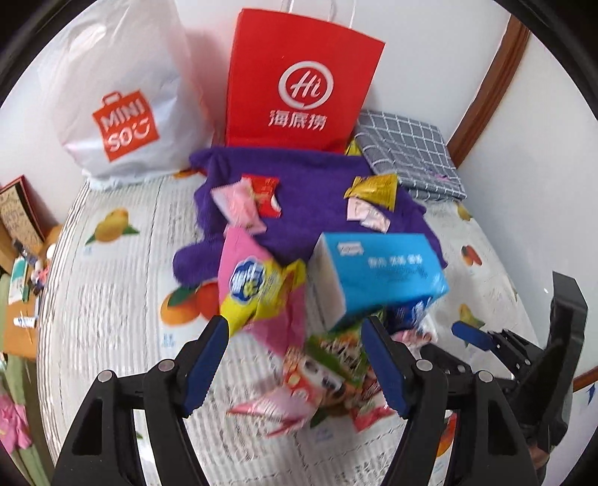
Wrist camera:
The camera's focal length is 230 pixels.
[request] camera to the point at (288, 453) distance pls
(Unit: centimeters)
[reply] 15.1
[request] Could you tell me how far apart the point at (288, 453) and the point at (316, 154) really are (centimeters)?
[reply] 42.5
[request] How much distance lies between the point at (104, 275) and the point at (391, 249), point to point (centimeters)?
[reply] 33.5
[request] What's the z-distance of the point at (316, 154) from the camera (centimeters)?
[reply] 37.5
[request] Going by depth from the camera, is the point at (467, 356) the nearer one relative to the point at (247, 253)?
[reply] no
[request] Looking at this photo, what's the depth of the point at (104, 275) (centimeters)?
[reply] 20.3
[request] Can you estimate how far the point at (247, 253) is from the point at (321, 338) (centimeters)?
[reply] 10.6
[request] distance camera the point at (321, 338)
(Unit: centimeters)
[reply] 21.2
